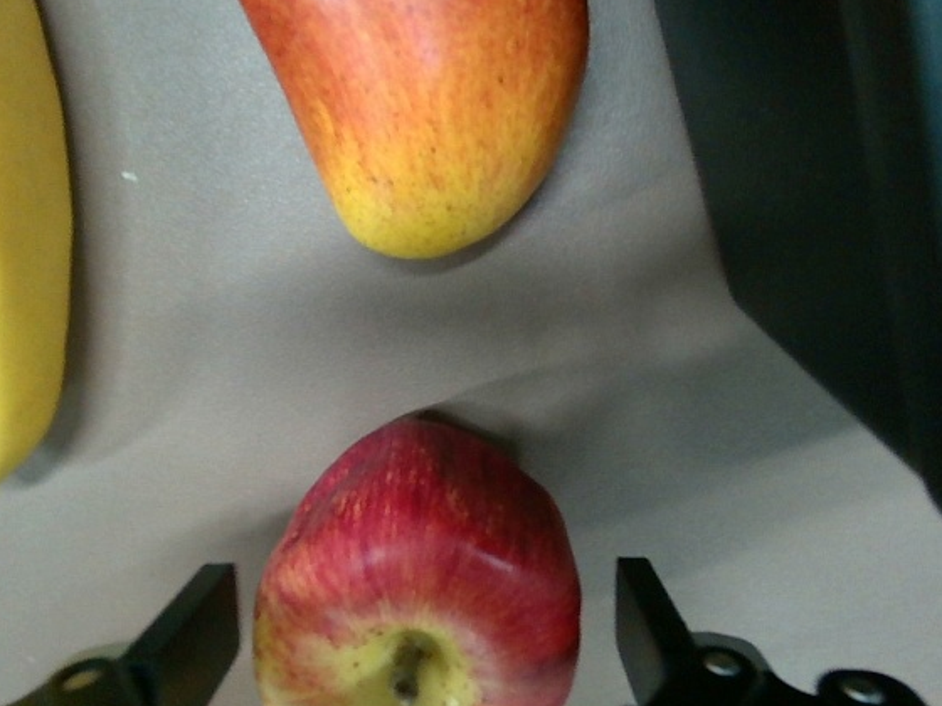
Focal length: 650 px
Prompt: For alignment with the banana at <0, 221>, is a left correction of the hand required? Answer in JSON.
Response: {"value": true}

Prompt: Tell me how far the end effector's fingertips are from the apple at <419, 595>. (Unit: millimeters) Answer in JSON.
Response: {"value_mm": 51}

